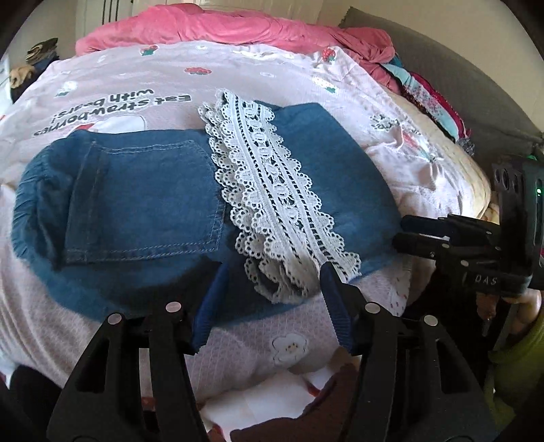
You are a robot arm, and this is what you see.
Say the depth of the surface at (284, 160). [centimeters] -> 17.8 cm
For this image, determine the depth of the surface at (437, 184). [centimeters] -> 26.9 cm
Is the surface at (228, 72) or the surface at (338, 152) the nearer one? -> The surface at (338, 152)
which one is more distant the surface at (259, 116) or the surface at (410, 166) -> The surface at (410, 166)
The surface at (310, 126) is less than 10 cm from camera, true? Answer yes or no. -> No
Say how far the surface at (437, 184) is from the surface at (310, 126). [centimeters] -> 24.0 cm
dist the surface at (259, 116) to the surface at (410, 166)? [centimeters] -> 26.4 cm
Not the pixel distance, the real one: how far is the surface at (228, 72) from the surface at (284, 160)? [centimeters] -> 31.0 cm
